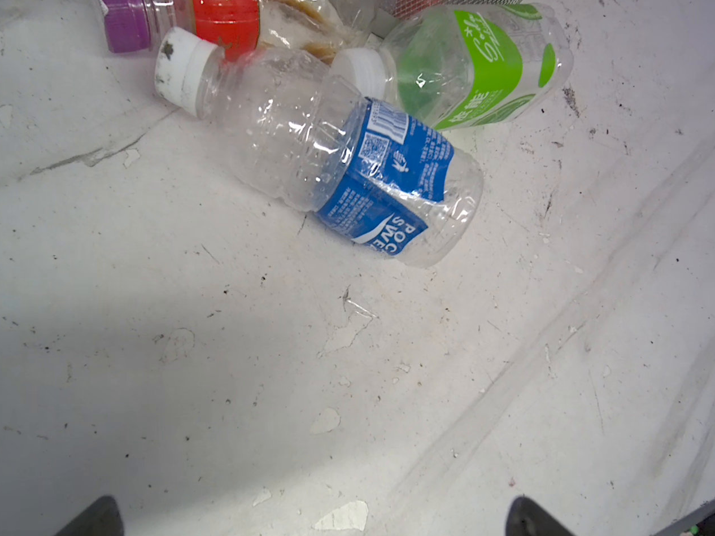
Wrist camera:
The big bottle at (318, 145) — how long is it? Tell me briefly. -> Probably 15.9 cm.
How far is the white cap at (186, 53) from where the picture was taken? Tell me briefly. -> Roughly 17.1 cm from the viewpoint.
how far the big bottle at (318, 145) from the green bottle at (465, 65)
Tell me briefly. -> 10.5 cm
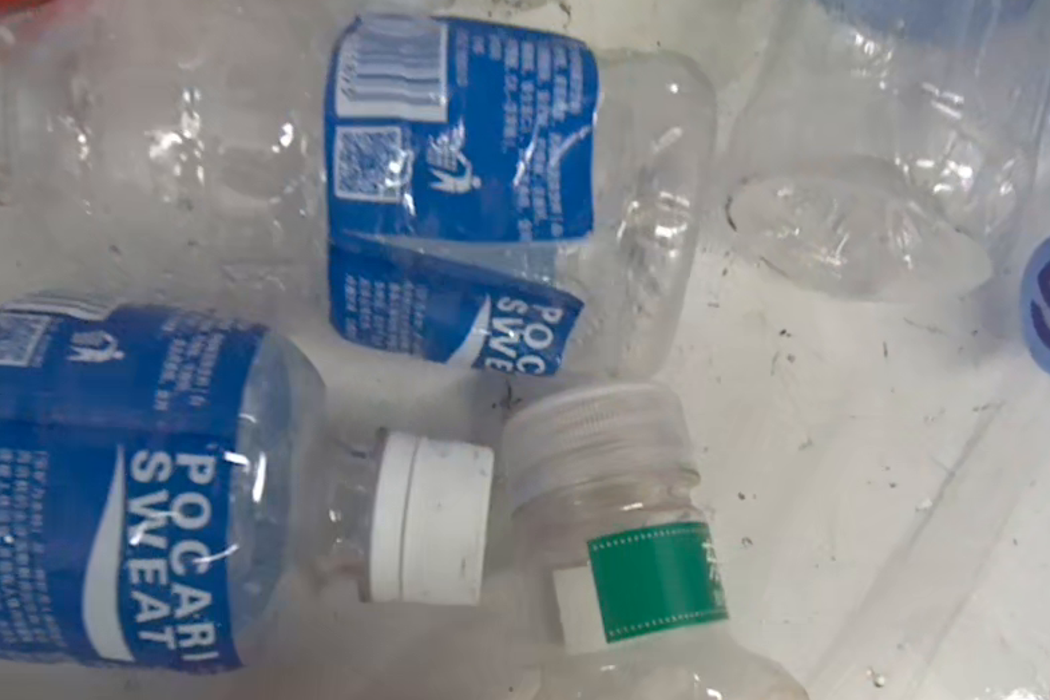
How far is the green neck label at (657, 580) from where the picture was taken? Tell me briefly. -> Roughly 17.4 cm from the viewpoint.
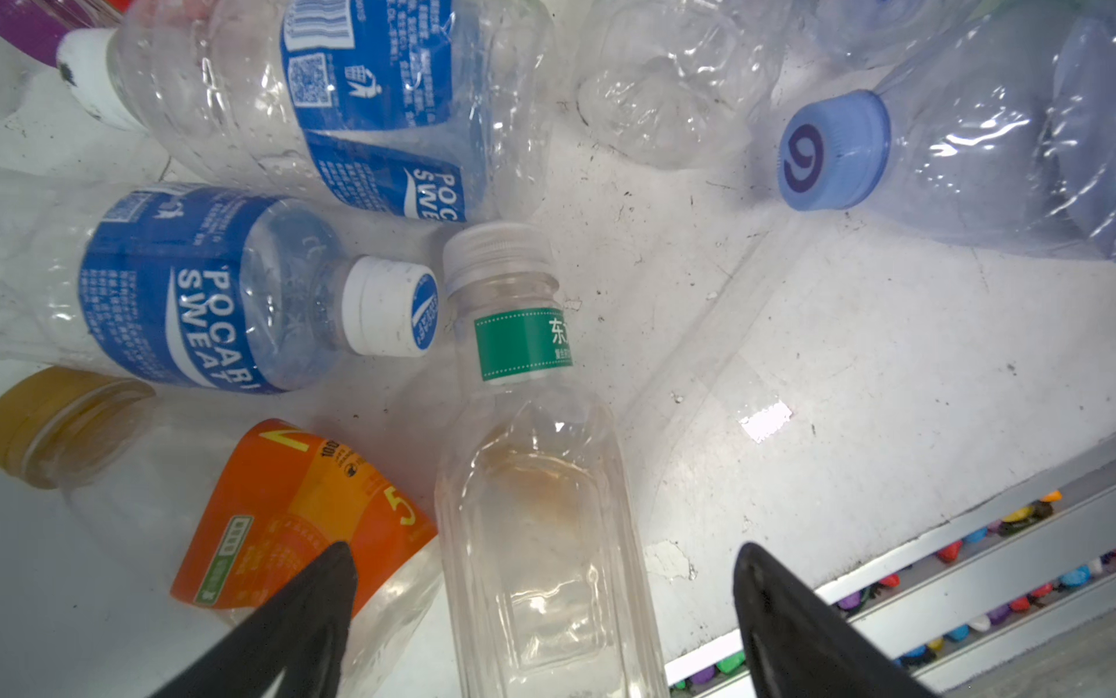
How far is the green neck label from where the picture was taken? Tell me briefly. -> Roughly 12.4 cm from the viewpoint.
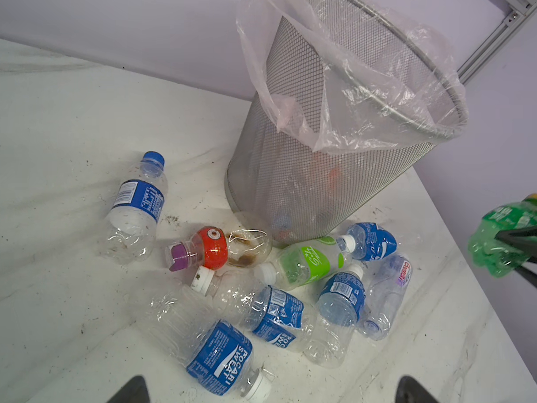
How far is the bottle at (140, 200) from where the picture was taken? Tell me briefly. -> Roughly 36.6 cm from the viewpoint.
